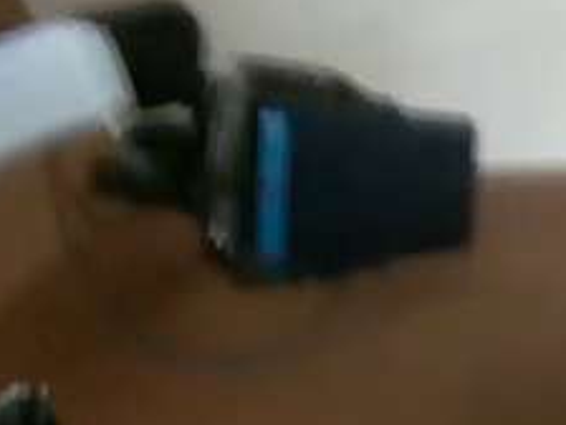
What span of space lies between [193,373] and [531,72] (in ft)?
1.160

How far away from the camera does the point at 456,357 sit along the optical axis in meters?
0.540

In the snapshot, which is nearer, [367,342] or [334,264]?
[334,264]

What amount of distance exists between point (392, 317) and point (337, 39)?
250 mm

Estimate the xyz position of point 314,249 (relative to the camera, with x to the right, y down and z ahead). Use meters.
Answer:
(0.016, 0.017, 0.395)

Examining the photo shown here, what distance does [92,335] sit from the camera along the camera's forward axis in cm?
81.0

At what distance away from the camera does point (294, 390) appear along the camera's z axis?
0.601 m

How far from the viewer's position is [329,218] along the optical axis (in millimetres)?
394

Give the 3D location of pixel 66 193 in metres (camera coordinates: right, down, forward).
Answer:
(-0.247, -0.025, 1.040)

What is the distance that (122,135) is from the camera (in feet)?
1.654

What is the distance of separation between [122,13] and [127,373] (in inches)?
13.63

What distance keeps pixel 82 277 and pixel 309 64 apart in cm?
34.8

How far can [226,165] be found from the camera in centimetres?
44.0

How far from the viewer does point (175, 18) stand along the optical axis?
493mm

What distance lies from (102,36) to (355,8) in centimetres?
26.4

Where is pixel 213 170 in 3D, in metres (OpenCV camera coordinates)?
(-0.034, -0.023, 0.449)

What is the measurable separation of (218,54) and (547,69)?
13.56 inches

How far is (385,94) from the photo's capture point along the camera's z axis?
717 millimetres

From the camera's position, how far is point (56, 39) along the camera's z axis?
1.517 feet
